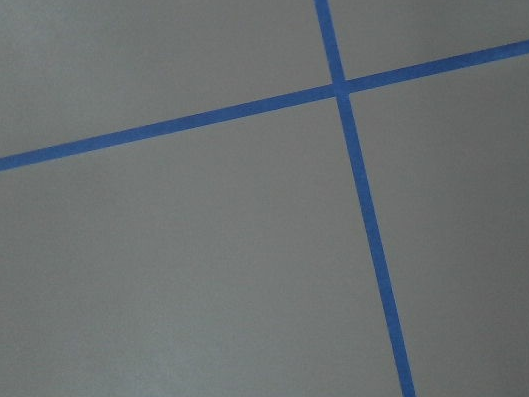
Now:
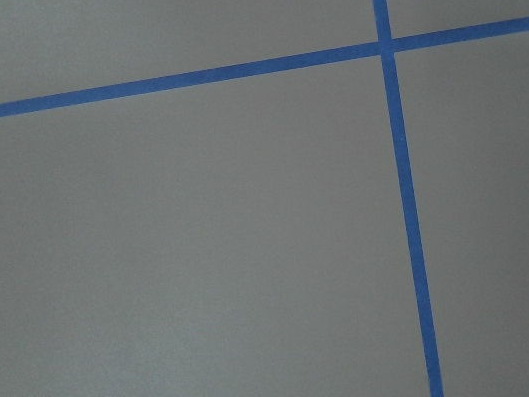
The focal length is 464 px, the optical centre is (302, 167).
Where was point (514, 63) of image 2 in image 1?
[467, 97]
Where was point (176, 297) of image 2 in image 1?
[151, 345]
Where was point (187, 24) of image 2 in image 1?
[145, 77]
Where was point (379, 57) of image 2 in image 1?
[334, 98]
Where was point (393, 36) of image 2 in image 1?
[346, 78]
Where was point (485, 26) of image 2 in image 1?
[436, 62]
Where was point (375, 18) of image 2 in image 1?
[328, 61]
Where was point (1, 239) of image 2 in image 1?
out of view
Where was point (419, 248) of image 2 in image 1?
[386, 283]
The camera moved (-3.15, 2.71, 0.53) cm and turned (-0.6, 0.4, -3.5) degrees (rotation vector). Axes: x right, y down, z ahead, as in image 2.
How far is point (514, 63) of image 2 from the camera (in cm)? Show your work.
Same point in image 1: (467, 97)
Lens distortion: small
Without the rotation = (467, 97) rotated by (0.6, -0.4, 3.5) degrees = (468, 102)
Shift in x = 468 - 514 = -46 px
Pixels from centre = 468 - 302 = 166 px
Depth = (focal length × move right - pixels from centre × move ahead) / shift = (464 × (-3.15) - 166 × 0.53) / (-46) = (-1461.6 - 87.98) / (-46) = -1549.58 / (-46) = 33.7 cm
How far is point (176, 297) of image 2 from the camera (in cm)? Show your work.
Same point in image 1: (151, 345)
Lens distortion: small
Without the rotation = (151, 345) rotated by (0.6, -0.4, 3.5) degrees = (138, 330)
Shift in x = 138 - 176 = -38 px
Pixels from centre = 138 - 302 = -164 px
Depth = (focal length × move right - pixels from centre × move ahead) / shift = (464 × (-3.15) - (-164) × 0.53) / (-38) = (-1461.6 - (-86.92)) / (-38) = -1374.68 / (-38) = 36.2 cm
